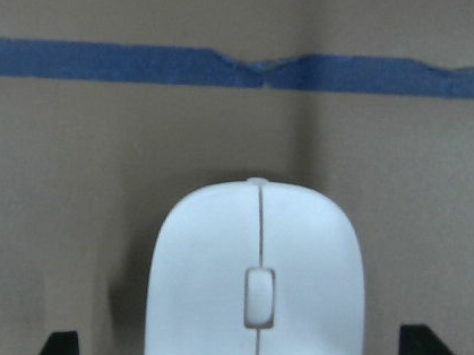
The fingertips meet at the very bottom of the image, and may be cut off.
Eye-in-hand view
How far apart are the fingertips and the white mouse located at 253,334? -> Estimated at 2.6 centimeters.
